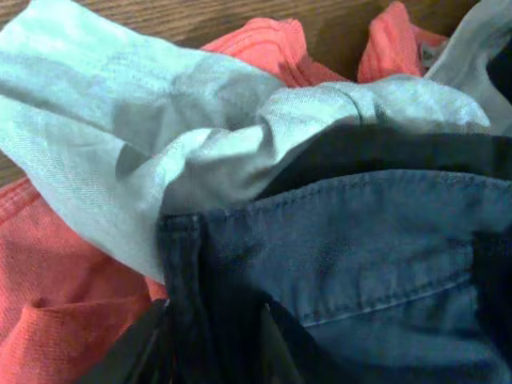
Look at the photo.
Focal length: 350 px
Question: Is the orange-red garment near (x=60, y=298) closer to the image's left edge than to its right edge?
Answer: yes

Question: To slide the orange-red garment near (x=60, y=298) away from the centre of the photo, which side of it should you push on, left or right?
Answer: right

